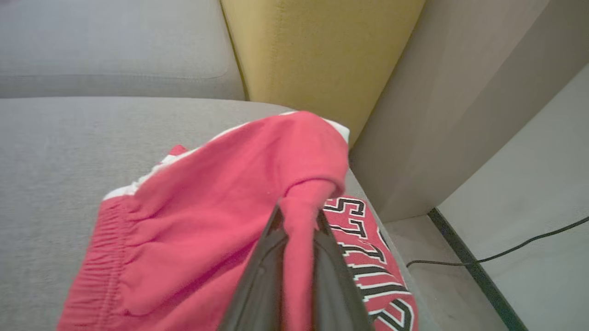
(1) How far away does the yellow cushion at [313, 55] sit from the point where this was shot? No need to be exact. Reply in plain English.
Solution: The distance between the lens and the yellow cushion at [313, 55] is 0.42 m.
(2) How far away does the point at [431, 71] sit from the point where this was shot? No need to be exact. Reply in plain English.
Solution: The distance between the lens and the point at [431, 71] is 0.41 m.
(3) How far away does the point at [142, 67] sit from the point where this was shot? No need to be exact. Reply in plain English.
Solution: The distance between the lens and the point at [142, 67] is 0.42 m.
